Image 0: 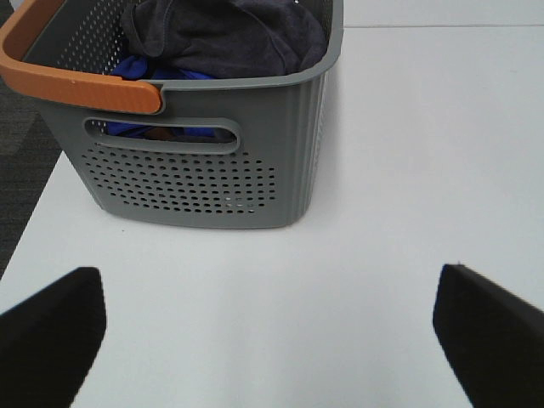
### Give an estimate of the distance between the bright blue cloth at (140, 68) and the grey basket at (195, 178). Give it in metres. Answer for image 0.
0.211

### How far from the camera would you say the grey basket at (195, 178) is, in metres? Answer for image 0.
0.362

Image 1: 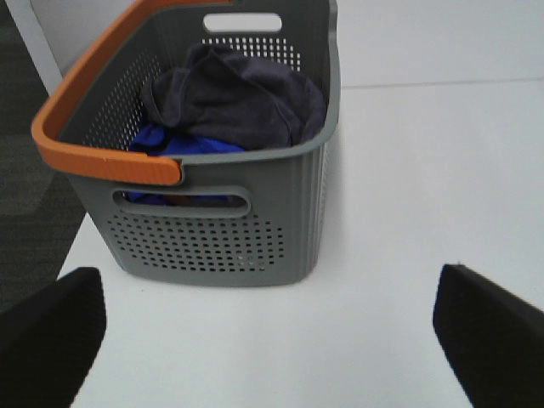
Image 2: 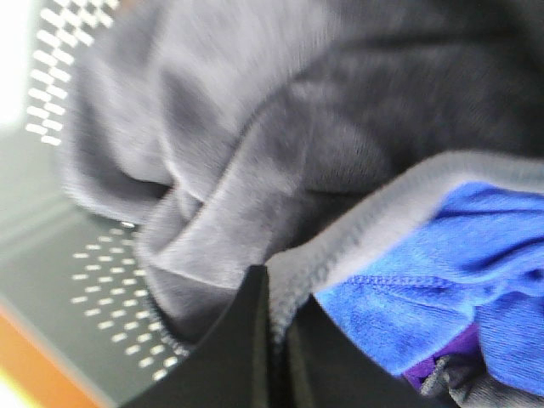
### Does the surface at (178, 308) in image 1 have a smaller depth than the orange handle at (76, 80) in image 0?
no

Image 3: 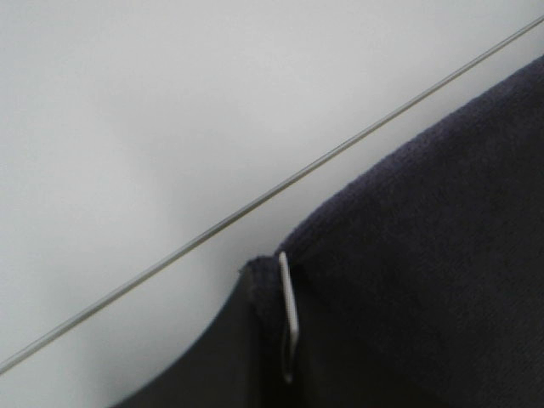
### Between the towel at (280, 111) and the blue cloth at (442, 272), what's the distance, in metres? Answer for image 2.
0.114

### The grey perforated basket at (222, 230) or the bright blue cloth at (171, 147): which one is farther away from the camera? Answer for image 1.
bright blue cloth

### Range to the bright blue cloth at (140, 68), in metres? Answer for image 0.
0.500

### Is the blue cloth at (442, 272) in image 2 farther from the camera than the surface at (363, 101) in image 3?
no

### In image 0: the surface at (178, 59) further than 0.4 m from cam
yes

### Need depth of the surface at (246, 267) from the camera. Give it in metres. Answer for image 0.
0.407

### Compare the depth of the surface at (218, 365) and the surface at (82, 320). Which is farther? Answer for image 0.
surface at (218, 365)

